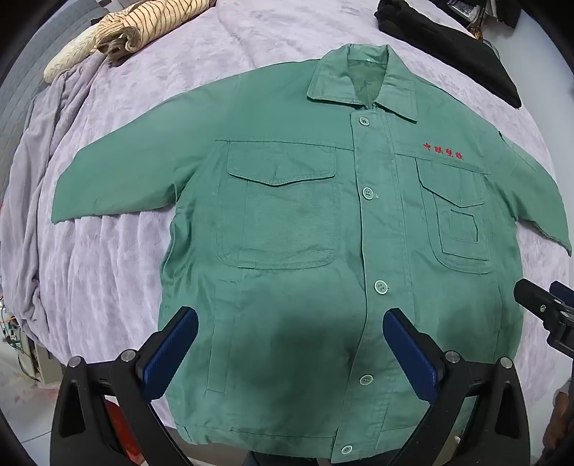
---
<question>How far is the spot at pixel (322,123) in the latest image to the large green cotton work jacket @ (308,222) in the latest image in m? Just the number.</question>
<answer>0.131</answer>
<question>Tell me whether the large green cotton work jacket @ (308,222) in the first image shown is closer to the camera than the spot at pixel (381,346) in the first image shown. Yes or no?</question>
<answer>No.</answer>
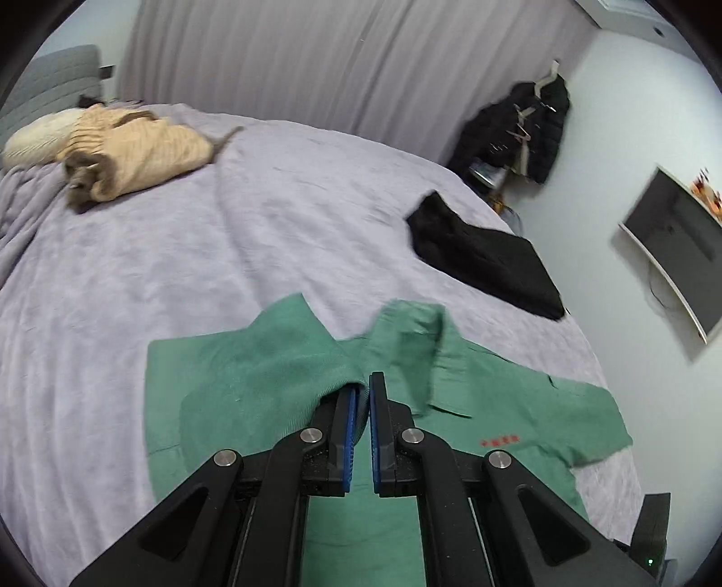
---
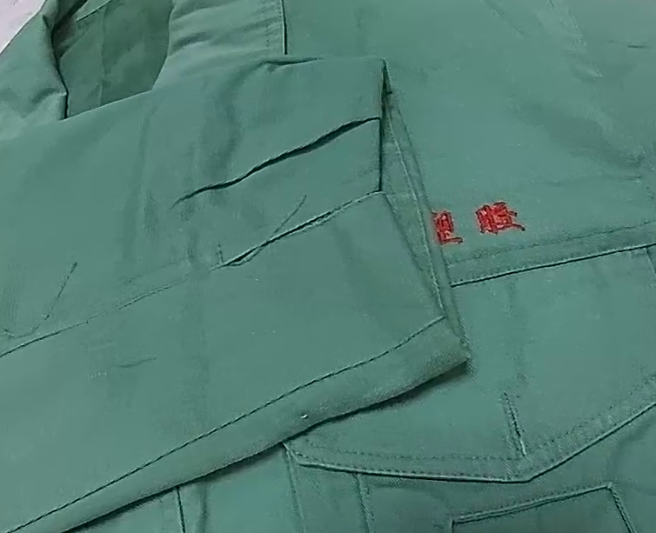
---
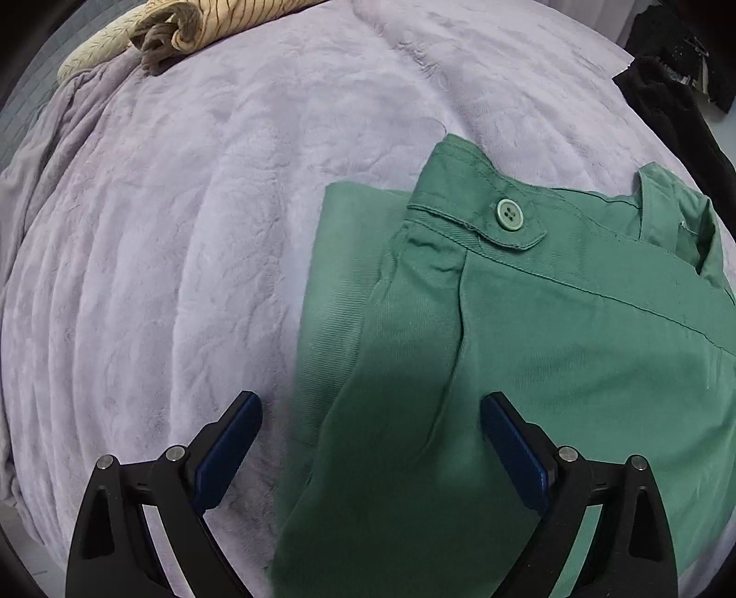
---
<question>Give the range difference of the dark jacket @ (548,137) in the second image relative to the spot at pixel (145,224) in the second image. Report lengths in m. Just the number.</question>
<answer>0.816</answer>
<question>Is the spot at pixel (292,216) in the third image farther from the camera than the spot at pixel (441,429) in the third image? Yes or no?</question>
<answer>Yes.</answer>
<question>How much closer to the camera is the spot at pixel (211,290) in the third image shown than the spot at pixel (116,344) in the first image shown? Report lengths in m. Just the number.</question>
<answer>0.030</answer>
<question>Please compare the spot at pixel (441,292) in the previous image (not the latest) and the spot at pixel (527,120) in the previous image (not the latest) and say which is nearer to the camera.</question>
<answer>spot at pixel (441,292) in the previous image (not the latest)</answer>
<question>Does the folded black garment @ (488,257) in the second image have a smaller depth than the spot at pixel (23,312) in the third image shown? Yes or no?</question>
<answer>No.</answer>
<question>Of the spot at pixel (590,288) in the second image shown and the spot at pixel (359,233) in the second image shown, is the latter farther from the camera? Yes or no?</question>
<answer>No.</answer>
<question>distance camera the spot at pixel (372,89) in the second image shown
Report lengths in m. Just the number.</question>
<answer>1.203</answer>
